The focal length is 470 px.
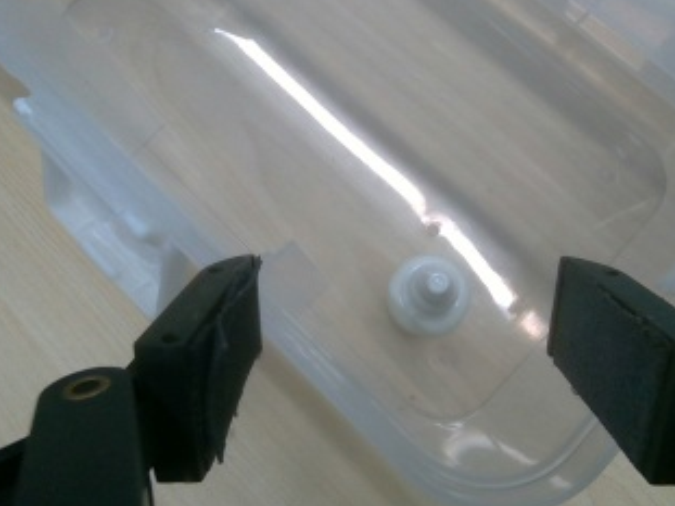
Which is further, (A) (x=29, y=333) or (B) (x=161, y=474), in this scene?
(A) (x=29, y=333)

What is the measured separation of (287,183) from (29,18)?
0.588ft

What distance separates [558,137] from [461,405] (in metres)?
0.142

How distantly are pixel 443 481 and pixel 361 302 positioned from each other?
89 millimetres

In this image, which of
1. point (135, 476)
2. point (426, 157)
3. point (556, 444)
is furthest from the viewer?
point (426, 157)

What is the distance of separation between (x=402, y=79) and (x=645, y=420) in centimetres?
21.3

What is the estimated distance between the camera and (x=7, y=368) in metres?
0.238

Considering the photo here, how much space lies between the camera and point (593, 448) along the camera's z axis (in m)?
0.207

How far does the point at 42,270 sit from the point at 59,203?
0.072 metres

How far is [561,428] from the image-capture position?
0.210 m

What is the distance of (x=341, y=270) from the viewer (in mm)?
232

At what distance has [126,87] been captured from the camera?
26.0 cm

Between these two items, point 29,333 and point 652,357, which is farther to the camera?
point 29,333

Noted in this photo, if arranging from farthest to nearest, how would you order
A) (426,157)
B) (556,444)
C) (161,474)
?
(426,157), (556,444), (161,474)

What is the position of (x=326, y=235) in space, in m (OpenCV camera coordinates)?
(-0.005, -0.009, 0.235)

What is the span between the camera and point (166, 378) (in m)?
0.069

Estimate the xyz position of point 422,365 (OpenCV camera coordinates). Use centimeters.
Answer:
(4.0, 5.3, 22.0)

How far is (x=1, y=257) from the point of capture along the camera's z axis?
0.817 feet

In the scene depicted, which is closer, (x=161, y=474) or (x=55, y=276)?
(x=161, y=474)

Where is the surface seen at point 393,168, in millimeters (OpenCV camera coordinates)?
(29, -43, 239)

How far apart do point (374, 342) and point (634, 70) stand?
7.69 inches

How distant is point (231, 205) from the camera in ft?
0.796

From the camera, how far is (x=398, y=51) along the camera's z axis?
0.250 metres
